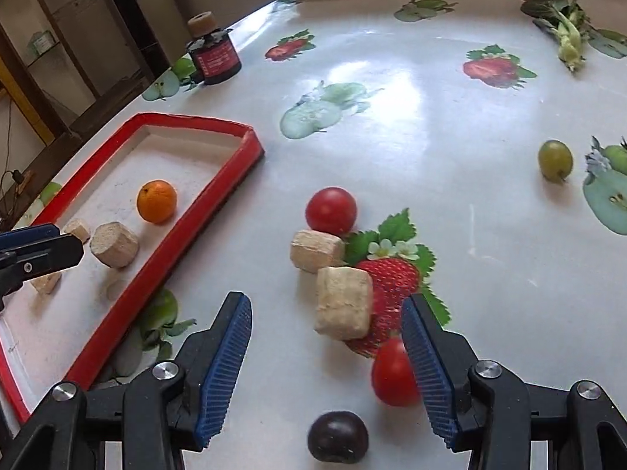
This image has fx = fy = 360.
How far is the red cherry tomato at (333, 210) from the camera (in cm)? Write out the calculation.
Actual size ≈ 3.0 cm
Edge pixels: (308, 204), (355, 216)
Size in pixels = √((355 − 308)² + (216 − 204)²) = 49 px
Depth = focal length × actual size / size in pixels = 360 × 3.0 / 49 = 22.0 cm
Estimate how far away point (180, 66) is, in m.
0.47
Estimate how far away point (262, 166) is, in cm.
29.8
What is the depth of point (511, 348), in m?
0.16
